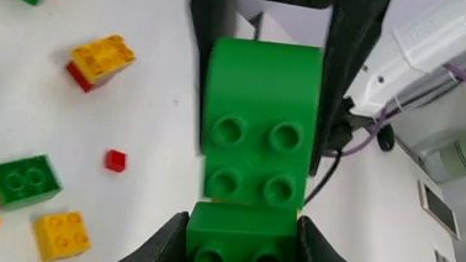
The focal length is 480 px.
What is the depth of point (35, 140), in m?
0.40
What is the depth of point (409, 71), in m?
0.49
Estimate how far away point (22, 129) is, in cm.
39.4
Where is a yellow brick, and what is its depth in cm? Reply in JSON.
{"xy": [61, 234], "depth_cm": 36.0}
